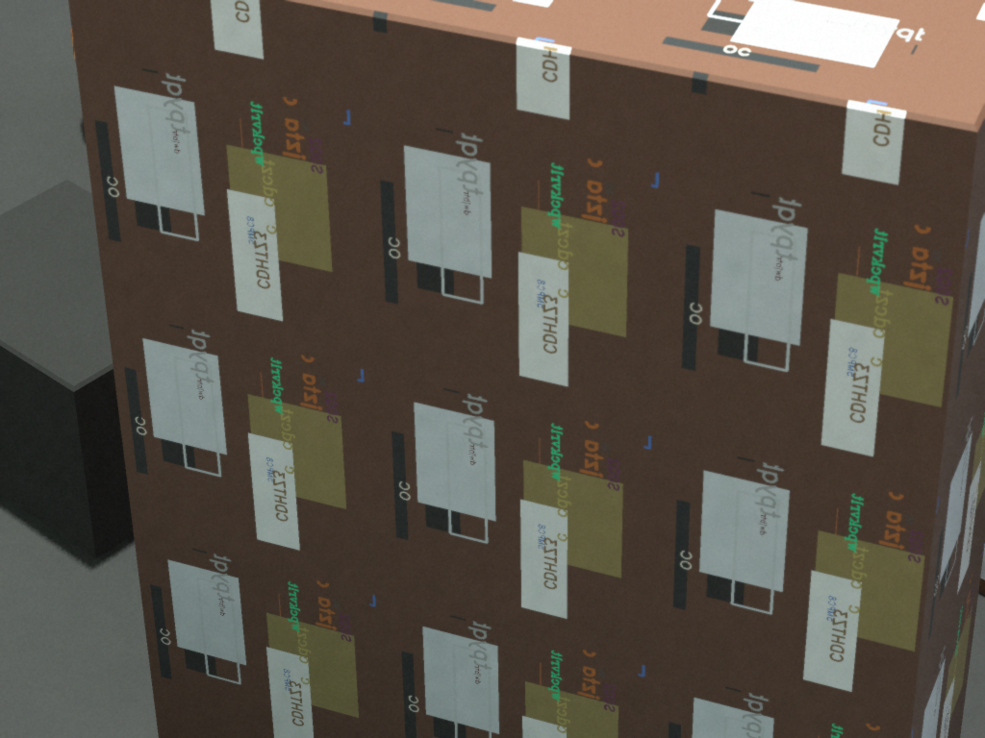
Input: quick check: the surface at (114, 478) or the surface at (561, 86) closer to cam?
Output: The surface at (561, 86).
Input: Which object has the greater depth, the surface at (389, 558) or the surface at (61, 515)?
Output: The surface at (61, 515).
Input: Say the depth of the surface at (378, 292).
Output: Roughly 49.0 cm.
Input: How far away from the viewer does the surface at (536, 441) sit?
Output: Roughly 49.7 cm.
Input: Tell me the distance from the viewpoint to the surface at (966, 669).
Output: Roughly 56.4 cm.
Input: distance the surface at (114, 478) and the surface at (61, 515)
Output: Roughly 1.9 cm.
